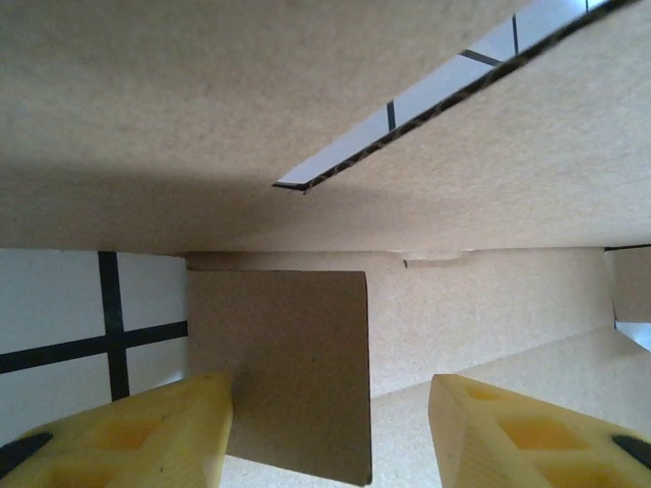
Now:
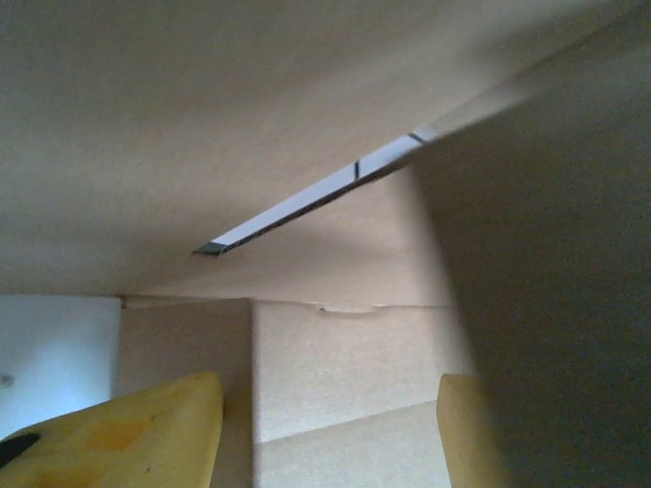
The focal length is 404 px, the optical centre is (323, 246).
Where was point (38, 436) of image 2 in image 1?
on the gripper
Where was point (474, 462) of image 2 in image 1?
on the gripper
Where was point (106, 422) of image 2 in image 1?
on the gripper
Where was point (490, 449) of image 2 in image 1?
on the gripper
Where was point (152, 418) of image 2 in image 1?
on the gripper
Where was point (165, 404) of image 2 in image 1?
on the gripper
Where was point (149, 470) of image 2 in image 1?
on the gripper
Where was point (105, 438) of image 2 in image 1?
on the gripper
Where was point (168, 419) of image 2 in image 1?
on the gripper
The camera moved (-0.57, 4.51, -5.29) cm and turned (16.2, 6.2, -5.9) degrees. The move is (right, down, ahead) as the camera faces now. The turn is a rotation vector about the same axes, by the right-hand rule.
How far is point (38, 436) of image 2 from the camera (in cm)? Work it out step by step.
In image 1: it moves with the camera, so can't triangulate
Estimated depth ≈ 6.4 cm
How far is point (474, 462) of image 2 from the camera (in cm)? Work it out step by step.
In image 1: it moves with the camera, so can't triangulate
Estimated depth ≈ 7.4 cm
